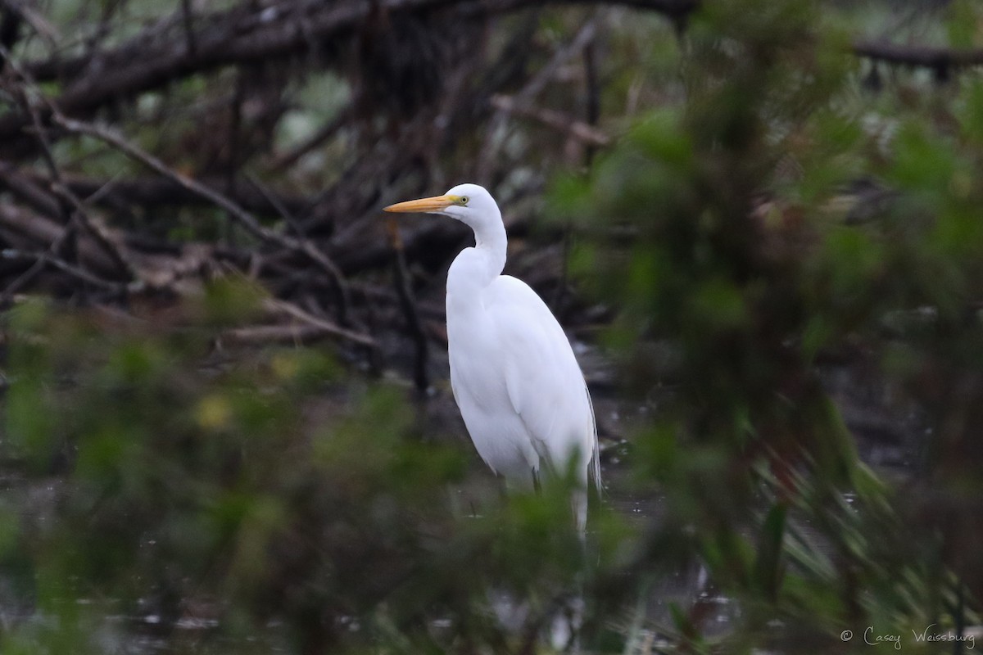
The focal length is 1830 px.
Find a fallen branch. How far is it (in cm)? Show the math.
Position in the image: (554, 119)
Edges: (491, 97), (610, 142)
Size in pixels = √((610 - 491)² + (142 - 97)²) = 127 px
True size ≈ 27.6 cm
Depth = focal length · true size / size in pixels = 1830 · 27.6 / 127 = 397.7 cm
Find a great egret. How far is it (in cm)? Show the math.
Position in the image: (512, 360)
Edges: (447, 192), (580, 531)
Size in pixels = √((580 - 447)² + (531 - 192)²) = 364 px
True size ≈ 53.3 cm
Depth = focal length · true size / size in pixels = 1830 · 53.3 / 364 = 268.0 cm
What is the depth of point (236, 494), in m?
1.622
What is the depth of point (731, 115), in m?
1.619
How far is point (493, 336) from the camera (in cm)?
268.1
